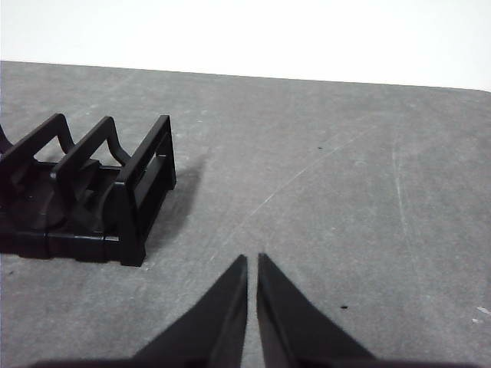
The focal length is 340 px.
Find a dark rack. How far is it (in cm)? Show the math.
Location: (80, 208)
Edges: (86, 261), (88, 133)
Span in pixels = √((88 - 86)² + (261 - 133)²) = 128 px
Actual span ≈ 10.2 cm
Distance = focal length × actual span / span in pixels = 340 × 10.2 / 128 = 27.1 cm
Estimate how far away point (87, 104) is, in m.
0.548
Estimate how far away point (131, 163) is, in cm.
25.1
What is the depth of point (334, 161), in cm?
43.1
